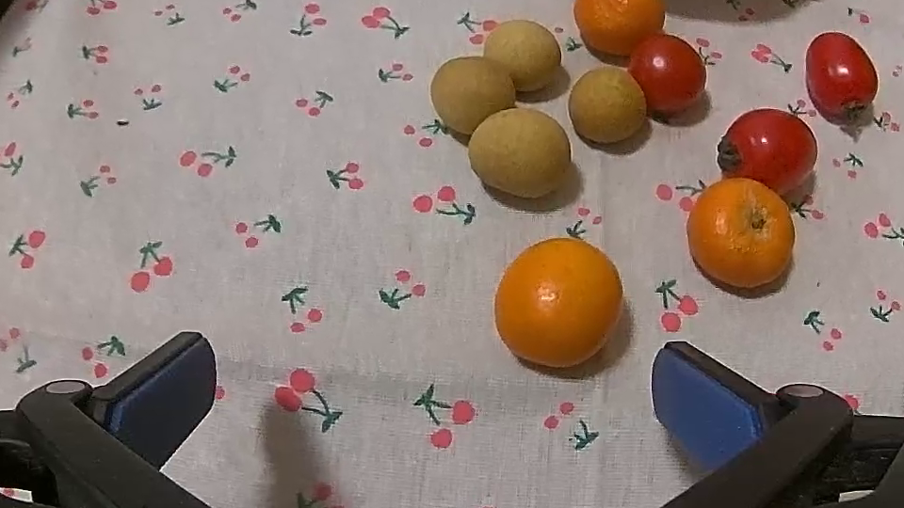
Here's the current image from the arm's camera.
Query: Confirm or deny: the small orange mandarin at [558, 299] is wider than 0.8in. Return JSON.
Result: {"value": true}
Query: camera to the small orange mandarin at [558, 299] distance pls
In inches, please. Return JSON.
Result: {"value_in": 7}
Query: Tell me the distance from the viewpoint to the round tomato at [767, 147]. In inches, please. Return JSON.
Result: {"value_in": 8}
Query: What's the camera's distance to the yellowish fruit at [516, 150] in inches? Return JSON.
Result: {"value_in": 8}
